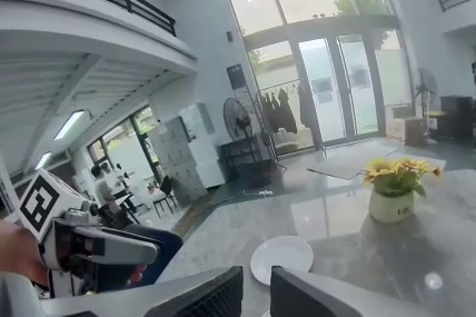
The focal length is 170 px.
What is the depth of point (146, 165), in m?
3.93
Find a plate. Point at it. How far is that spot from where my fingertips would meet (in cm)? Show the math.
Where the fingertips would meet: at (248, 260), depth: about 10.7 cm
Plate: at (281, 250), depth: about 42.4 cm
Forward = object depth - fingertip depth = 42.4 - 10.7 = 31.7 cm
Right of the fingertips: about 6.8 cm
Down from the fingertips: about 12.9 cm
Total distance = sqrt(forward^2 + right^2 + down^2) = sqrt(31.7^2 + 6.8^2 + 12.9^2) = 34.9 cm
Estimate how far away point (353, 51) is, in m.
2.67
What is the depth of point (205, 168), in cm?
315.9
